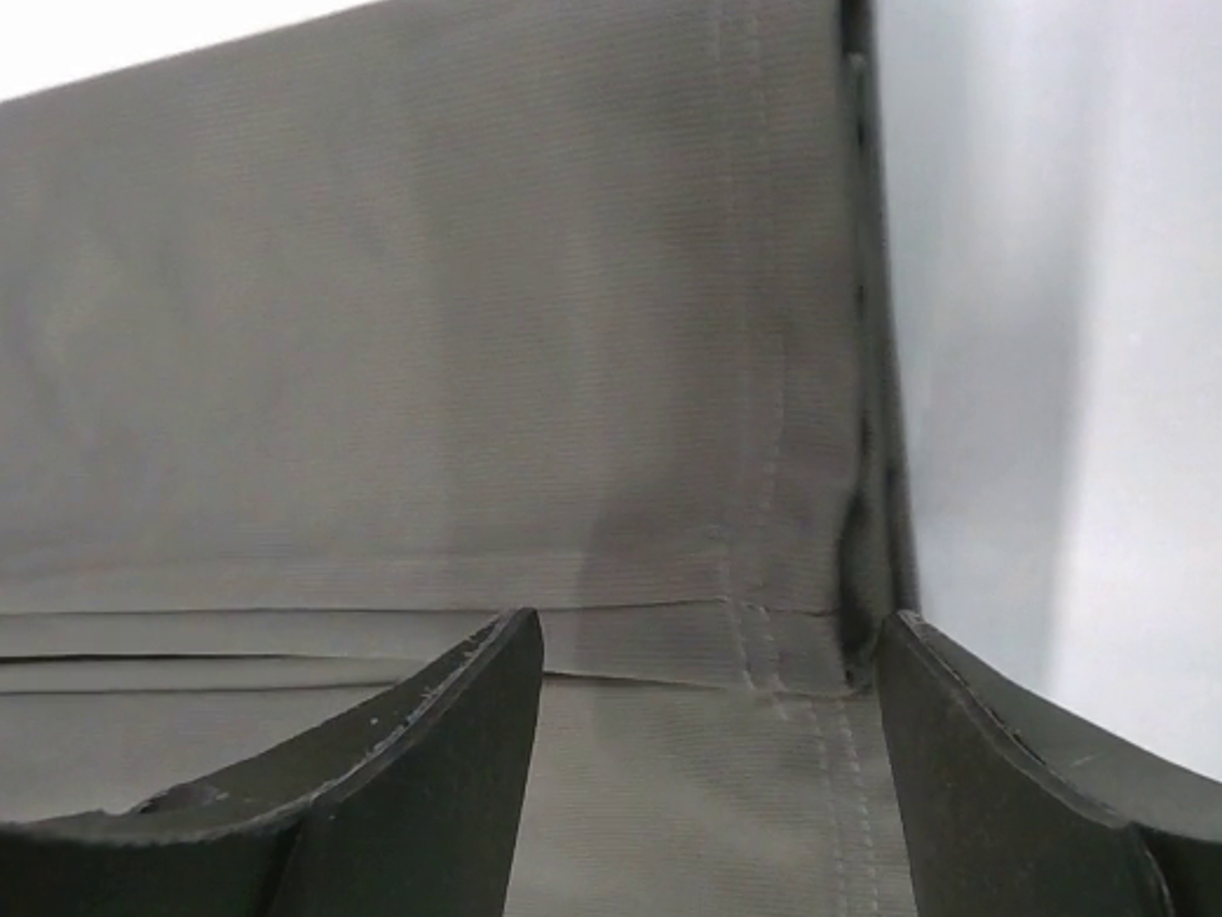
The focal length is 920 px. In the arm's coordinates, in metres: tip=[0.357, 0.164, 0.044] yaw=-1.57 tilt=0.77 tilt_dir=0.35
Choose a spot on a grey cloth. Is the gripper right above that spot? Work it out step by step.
Grey cloth: at (388, 322)
Spot straight below the gripper: (737, 605)
Error right in the image: about -0.072 m
Error up in the image: about 0.051 m
Image right, in the arm's axes = (cos(yaw), sin(yaw)) = (cos(-1.57), sin(-1.57)) = (0.001, -1.000)
Image up, in the arm's axes = (-sin(yaw), cos(yaw)) = (1.000, 0.001)
Move = error right * image right + error up * image up = -0.072 * (0.001, -1.000) + 0.051 * (1.000, 0.001) = (0.051, 0.072) m
Target = tip + move = (0.357, 0.164) + (0.051, 0.072) = (0.408, 0.236) m
Distance to move = sqrt(0.051^2 + 0.072^2) = 0.088 m
Lined up (within 0.02 m)? 0.088 >= 0.02, so no
